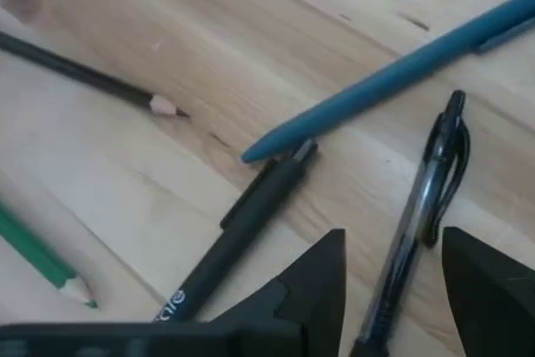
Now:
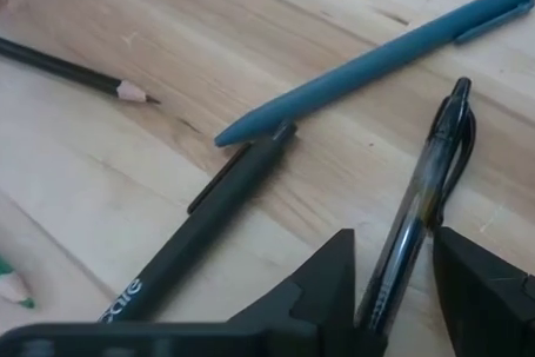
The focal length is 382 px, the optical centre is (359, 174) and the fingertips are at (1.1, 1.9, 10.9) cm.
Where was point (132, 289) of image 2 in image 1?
[177, 299]
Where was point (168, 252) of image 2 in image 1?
[205, 266]
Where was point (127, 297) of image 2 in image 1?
[173, 306]
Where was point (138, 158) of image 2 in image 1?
[173, 171]
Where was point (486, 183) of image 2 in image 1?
[498, 203]
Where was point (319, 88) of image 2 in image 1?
[340, 104]
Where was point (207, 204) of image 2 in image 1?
[238, 220]
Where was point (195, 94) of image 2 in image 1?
[223, 107]
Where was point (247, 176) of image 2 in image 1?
[272, 194]
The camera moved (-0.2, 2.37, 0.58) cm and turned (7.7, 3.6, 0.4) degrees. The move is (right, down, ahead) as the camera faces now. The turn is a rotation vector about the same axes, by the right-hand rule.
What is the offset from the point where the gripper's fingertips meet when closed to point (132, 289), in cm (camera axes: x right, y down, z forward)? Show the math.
Match in image 1: (177, 299)
Lens distortion: small
With the camera's turn undone = (177, 299) rotated by (-7.7, -3.6, -0.4) degrees = (136, 366)
Disparity in y = 366 − 289 = 77 px
Pixels from centre = 366 − 174 = 192 px
Depth = (focal length × move down − pixels from centre × move ahead) ÷ disparity = (382 × 2.37 − 192 × 0.58) ÷ 77 = (905.34 − 111.36) ÷ 77 = 793.98 ÷ 77 = 10.3 cm
Right of the camera = (x − centre x) × depth ÷ focal length = (132 − 359) × 10.3 ÷ 382 = -6.1 cm
Down from the camera = (y − centre y) × depth ÷ focal length = (289 − 174) × 10.3 ÷ 382 = 3.1 cm
Offset = (right, down, depth) − fingertips = (-6.1, 3.1, 10.3) − (1.1, 1.9, 10.9) = (-7.2, 1.2, -0.6) cm
If I closed now, would that point be between the fingertips? no
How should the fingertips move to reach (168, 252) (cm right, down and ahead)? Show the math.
Match in image 1: (205, 266)
Lens distortion: small
With the camera's turn undone = (205, 266) rotated by (-7.7, -3.6, -0.4) degrees = (170, 327)
Disparity in y = 327 − 252 = 75 px
Pixels from centre = 327 − 174 = 153 px
Depth = (focal length × move down − pixels from centre × move ahead) ÷ disparity = (382 × 2.37 − 153 × 0.58) ÷ 75 = (905.34 − 88.74) ÷ 75 = 816.6 ÷ 75 = 10.9 cm
Right of the camera = (x − centre x) × depth ÷ focal length = (168 − 359) × 10.9 ÷ 382 = -5.5 cm
Down from the camera = (y − centre y) × depth ÷ focal length = (252 − 174) × 10.9 ÷ 382 = 2.2 cm
Offset = (right, down, depth) − fingertips = (-5.5, 2.2, 10.9) − (1.1, 1.9, 10.9) = (-6.6, 0.3, 0.0) cm
If I closed now, would that point be between the fingertips? no
